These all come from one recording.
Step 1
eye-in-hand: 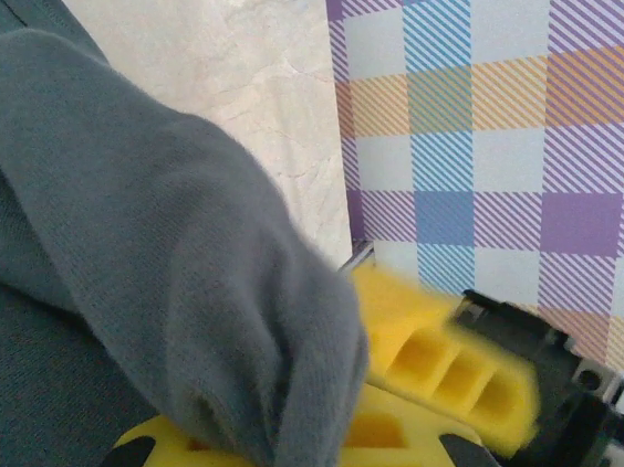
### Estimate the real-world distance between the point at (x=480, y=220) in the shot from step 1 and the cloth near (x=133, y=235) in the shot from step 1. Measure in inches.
25 inches.

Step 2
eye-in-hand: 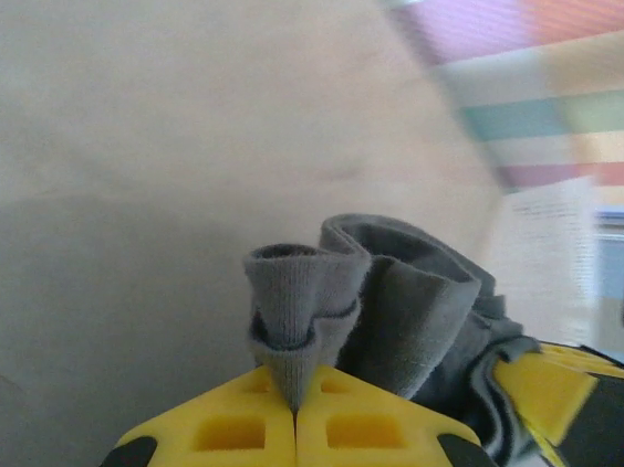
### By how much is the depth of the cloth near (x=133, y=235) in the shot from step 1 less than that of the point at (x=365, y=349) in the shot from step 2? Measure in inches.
2 inches.

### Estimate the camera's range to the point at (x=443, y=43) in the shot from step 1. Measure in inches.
23 inches.

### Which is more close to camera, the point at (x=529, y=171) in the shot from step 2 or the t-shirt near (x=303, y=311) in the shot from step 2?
The t-shirt near (x=303, y=311) in the shot from step 2.

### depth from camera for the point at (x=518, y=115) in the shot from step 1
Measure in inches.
22 inches.

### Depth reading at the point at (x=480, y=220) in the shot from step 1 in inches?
25 inches.

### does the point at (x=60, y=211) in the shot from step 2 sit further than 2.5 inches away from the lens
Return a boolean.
True

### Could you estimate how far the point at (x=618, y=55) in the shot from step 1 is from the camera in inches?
20 inches.

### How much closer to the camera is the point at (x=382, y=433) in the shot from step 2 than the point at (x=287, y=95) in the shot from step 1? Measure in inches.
16 inches.

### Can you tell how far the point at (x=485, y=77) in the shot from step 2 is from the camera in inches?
17 inches.

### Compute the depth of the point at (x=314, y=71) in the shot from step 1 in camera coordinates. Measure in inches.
21 inches.

